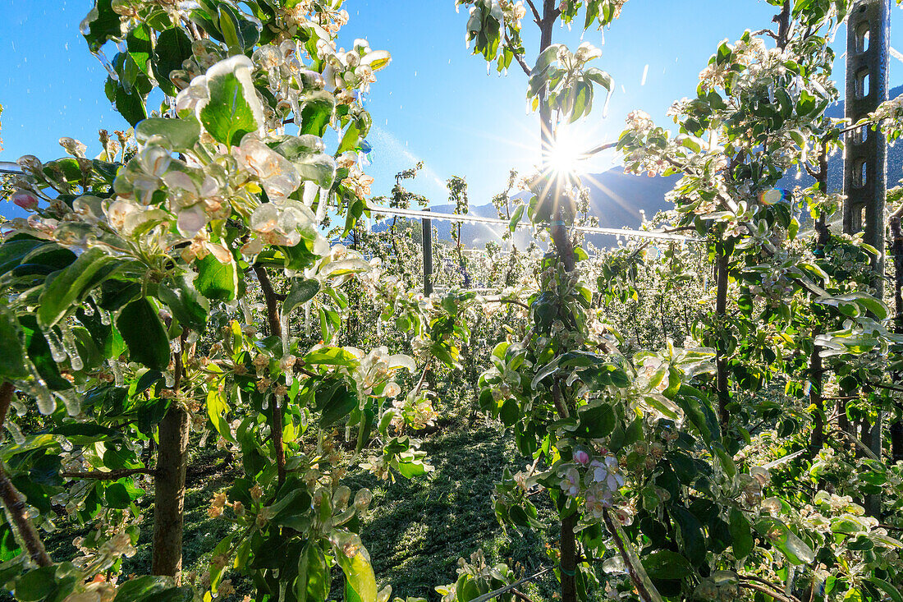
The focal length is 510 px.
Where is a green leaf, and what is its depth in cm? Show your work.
Location: (231, 101)
Opposite edges: (229, 145), (233, 56)
Apparent span = √((233 − 229)² + (145 − 56)²) = 89 px
Physical span ≈ 8.3 cm
Depth = focal length × physical span / apparent span = 510 × 8.3 / 89 = 47.6 cm
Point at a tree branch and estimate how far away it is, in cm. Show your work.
Location: (276, 400)
Opposite edges: (264, 268), (281, 484)
Apparent span = √((281 − 264)² + (484 − 268)²) = 217 px
Physical span ≈ 32.1 cm
Depth = focal length × physical span / apparent span = 510 × 32.1 / 217 = 75.4 cm
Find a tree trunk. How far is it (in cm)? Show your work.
Location: (719, 346)
Opposite edges: (721, 245), (722, 429)
Apparent span = √((722 − 721)² + (429 − 245)²) = 184 px
Physical span ≈ 59.0 cm
Depth = focal length × physical span / apparent span = 510 × 59.0 / 184 = 163.5 cm
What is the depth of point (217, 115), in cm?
47.1
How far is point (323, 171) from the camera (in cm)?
50.5
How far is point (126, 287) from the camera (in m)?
0.503
